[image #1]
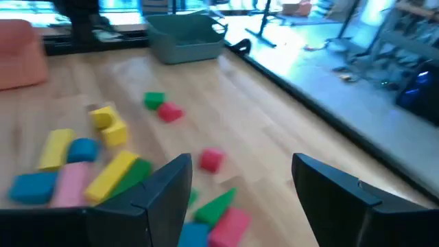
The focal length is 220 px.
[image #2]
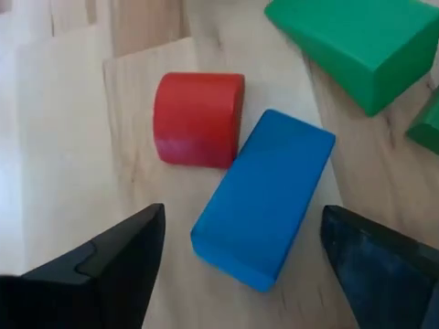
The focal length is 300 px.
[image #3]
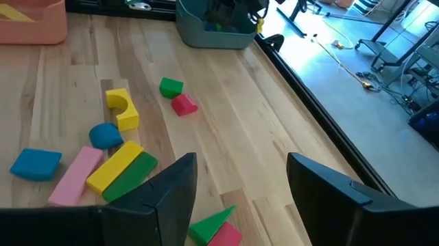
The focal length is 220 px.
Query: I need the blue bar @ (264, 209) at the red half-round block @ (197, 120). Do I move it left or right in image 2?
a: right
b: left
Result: b
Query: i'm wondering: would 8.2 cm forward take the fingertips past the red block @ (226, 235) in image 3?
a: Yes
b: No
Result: b
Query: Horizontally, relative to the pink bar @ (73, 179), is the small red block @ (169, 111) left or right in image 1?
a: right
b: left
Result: a
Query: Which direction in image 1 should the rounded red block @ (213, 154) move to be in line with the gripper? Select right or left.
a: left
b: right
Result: b
